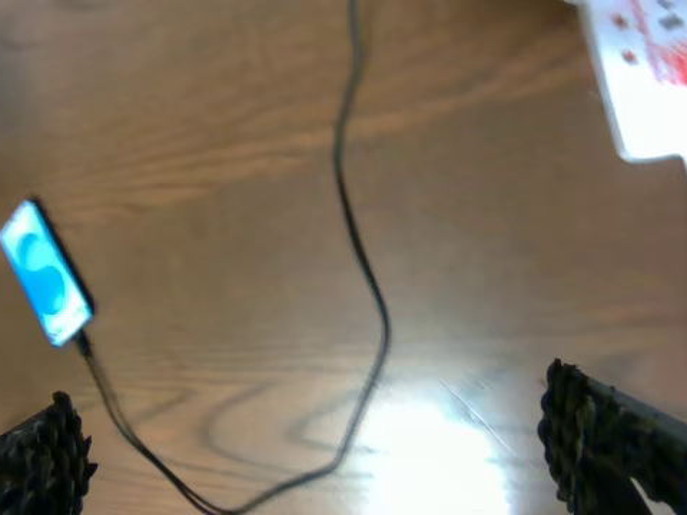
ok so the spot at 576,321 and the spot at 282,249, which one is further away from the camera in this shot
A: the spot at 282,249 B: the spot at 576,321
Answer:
A
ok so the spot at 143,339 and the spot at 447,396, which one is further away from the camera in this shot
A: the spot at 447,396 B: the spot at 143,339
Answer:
B
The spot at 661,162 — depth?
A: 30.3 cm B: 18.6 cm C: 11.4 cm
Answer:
A
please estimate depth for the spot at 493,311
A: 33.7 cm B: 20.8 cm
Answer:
A
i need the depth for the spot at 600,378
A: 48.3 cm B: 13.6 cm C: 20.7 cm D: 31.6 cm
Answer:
D
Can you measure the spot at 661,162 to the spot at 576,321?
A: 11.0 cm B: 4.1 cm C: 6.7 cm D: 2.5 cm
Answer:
A
